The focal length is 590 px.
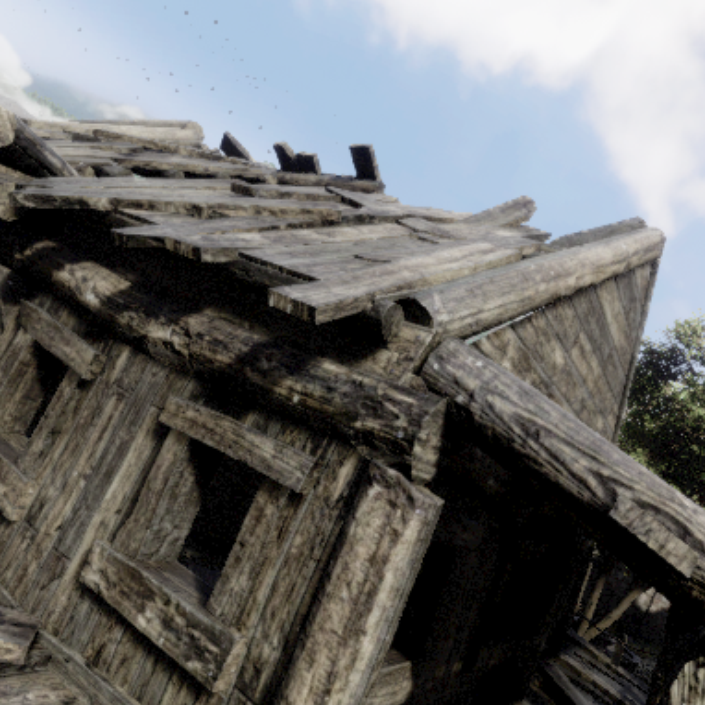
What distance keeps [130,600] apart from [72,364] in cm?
212

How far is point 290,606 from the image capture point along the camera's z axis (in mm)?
3356

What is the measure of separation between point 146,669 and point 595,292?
17.5 ft

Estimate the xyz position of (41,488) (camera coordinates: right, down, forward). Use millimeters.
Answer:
(-2434, 1103, 4852)

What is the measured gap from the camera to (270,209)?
5.25 m

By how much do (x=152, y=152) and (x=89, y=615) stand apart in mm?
7501

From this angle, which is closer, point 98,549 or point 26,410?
point 98,549

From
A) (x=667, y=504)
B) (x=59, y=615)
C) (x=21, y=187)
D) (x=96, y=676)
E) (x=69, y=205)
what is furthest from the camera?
(x=21, y=187)

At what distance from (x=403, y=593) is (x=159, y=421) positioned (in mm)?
2288

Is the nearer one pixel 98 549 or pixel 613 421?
pixel 98 549

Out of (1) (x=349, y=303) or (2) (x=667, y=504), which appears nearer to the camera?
(2) (x=667, y=504)

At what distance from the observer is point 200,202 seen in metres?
5.18

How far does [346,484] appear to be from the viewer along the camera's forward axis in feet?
11.5

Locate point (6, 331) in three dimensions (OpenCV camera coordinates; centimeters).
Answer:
(-320, -15, 596)

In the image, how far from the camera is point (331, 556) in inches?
130

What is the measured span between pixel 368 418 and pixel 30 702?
107 inches

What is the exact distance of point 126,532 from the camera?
13.4ft

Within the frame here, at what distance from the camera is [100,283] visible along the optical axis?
207 inches

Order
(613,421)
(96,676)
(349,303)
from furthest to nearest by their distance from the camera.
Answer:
(613,421)
(96,676)
(349,303)

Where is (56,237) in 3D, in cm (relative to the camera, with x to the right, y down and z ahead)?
(-275, -104, 606)

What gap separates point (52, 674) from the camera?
3.94 metres

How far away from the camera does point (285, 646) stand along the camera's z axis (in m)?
3.28

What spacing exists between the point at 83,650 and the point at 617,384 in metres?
7.36
